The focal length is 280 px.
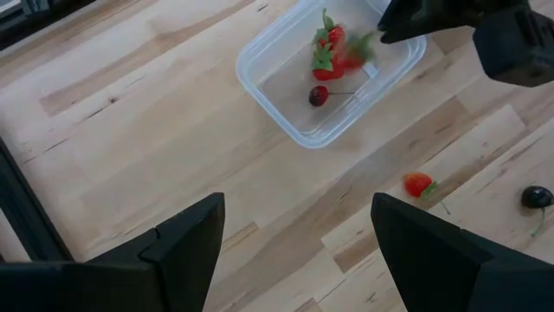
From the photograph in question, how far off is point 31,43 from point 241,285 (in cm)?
34.7

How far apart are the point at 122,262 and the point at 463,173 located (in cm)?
36.0

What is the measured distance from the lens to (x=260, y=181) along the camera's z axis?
304mm

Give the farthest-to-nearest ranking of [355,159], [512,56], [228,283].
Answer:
[355,159], [228,283], [512,56]

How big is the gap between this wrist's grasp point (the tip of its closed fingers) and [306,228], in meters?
0.200

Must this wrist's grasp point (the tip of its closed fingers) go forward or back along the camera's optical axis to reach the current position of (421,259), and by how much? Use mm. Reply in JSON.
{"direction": "back", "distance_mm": 33}

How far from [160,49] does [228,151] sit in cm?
13.9

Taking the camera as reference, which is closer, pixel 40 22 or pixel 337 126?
pixel 337 126

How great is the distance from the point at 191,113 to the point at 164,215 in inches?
4.44

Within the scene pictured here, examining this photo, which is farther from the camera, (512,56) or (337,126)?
(337,126)

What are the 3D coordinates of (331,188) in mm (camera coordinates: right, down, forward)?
(58, 33, 308)

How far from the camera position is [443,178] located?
318 millimetres

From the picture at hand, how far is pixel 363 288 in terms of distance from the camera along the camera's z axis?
297mm

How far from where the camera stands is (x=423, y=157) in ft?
1.049

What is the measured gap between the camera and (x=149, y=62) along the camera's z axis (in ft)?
1.022

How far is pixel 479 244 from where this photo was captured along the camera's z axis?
66 mm

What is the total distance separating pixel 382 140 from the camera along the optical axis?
0.319 meters

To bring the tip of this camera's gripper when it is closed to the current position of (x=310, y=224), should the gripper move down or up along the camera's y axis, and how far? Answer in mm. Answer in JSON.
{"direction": "down", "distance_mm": 52}

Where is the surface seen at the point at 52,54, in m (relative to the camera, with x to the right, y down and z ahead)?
(-0.249, -0.115, 0.305)

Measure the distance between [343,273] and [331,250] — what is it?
27 millimetres

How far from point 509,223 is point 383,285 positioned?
6.50 inches

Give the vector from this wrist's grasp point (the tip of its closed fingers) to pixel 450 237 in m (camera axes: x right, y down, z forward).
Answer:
(0.033, 0.001, -0.039)

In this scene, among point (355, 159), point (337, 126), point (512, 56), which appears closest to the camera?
point (512, 56)

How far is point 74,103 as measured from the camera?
30.0cm

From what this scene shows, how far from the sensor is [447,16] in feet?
0.646

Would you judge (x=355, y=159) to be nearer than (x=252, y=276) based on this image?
No

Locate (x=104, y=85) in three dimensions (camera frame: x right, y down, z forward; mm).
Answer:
(-191, -80, 305)
